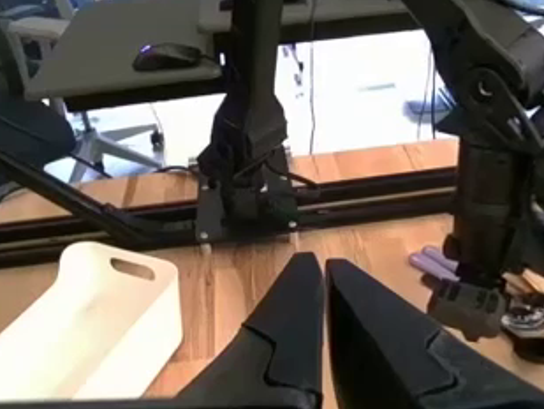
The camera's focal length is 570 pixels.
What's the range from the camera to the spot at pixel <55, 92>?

Roughly 1.018 meters

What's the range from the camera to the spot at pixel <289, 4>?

Roughly 1.040 meters

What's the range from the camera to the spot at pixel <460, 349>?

Roughly 0.069 meters

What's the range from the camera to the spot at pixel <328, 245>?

Roughly 0.683 meters

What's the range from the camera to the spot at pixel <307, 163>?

Roughly 0.826 meters

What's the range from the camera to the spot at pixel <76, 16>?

Roughly 1.386 meters

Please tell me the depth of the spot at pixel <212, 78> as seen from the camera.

Roughly 1.019 meters

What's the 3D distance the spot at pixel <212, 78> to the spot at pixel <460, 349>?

Roughly 0.989 meters

